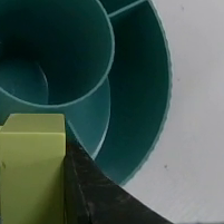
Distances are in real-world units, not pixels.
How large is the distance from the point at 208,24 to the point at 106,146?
0.164 m

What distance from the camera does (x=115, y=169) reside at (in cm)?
22.4

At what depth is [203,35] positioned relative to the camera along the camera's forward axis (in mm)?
365

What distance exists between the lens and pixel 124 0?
0.791ft

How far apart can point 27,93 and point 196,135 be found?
0.140 metres

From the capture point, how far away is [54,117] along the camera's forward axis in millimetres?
152

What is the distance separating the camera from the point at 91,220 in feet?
0.266

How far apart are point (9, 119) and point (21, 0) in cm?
7.8

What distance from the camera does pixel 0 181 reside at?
4.98 inches

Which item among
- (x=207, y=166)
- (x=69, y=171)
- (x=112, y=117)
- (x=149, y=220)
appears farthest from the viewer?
(x=207, y=166)

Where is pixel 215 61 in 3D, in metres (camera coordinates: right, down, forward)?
(0.081, -0.040, 0.364)

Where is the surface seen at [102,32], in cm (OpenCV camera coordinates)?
(-0.5, -3.5, 19.3)

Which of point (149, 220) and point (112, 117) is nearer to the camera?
point (149, 220)

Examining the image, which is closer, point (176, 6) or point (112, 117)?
point (112, 117)

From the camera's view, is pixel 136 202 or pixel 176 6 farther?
pixel 176 6

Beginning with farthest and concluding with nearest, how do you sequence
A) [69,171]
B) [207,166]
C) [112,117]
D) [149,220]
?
[207,166], [112,117], [69,171], [149,220]

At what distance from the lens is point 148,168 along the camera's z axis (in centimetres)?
31.8

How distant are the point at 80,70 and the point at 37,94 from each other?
2.28 inches

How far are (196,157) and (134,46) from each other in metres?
0.122

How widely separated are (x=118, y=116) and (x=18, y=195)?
0.476 feet

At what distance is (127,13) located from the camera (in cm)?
23.0

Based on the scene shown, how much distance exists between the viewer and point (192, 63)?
1.160 feet

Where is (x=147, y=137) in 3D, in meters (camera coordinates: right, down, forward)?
(0.017, 0.013, 0.221)
